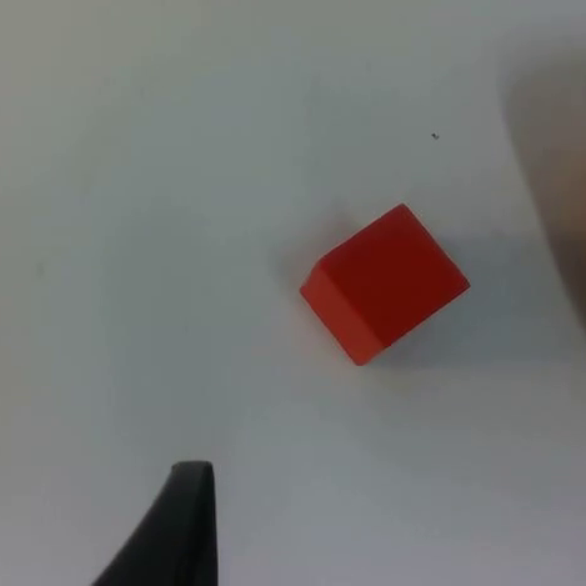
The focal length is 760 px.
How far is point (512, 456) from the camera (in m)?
0.36
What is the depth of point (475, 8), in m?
0.43
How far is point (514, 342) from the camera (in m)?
0.38
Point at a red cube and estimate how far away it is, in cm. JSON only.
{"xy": [387, 276], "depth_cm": 33.2}
